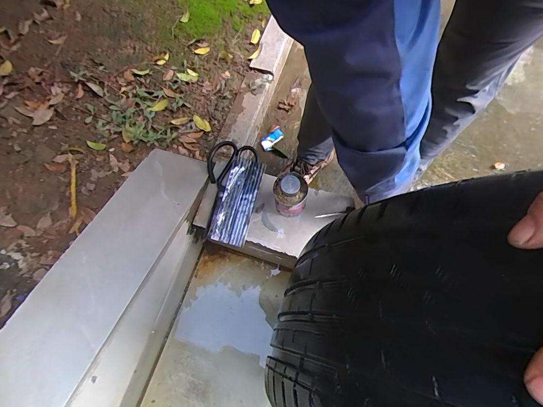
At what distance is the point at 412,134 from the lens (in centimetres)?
38.6

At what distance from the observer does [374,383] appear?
0.19 meters

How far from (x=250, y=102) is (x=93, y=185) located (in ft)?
1.84

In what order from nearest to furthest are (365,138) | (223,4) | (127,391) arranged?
(365,138), (127,391), (223,4)

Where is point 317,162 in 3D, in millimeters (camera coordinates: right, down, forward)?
(142, -127, 944)

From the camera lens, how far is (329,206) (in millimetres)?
635

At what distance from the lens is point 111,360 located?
1.527 feet

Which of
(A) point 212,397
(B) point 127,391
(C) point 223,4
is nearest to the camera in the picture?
(B) point 127,391

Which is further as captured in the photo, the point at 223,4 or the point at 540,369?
the point at 223,4

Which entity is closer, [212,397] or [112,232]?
[112,232]

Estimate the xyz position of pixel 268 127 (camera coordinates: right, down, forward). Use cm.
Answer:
(-1.2, -28.0, 113.1)

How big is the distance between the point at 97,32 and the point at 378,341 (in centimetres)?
136.1

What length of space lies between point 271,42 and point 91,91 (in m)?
0.65

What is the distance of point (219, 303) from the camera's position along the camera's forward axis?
68.5cm

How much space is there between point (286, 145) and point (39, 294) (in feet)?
2.74

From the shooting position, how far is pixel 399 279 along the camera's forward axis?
21.0 cm

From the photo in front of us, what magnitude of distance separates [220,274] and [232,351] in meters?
0.17

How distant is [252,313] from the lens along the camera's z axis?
0.69 meters

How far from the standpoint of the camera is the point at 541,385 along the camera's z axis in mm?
131

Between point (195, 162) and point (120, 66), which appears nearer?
point (195, 162)

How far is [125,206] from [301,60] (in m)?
0.97

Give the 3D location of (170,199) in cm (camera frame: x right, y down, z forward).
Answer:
(-20.3, -0.8, 61.1)

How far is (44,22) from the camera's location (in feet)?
3.67
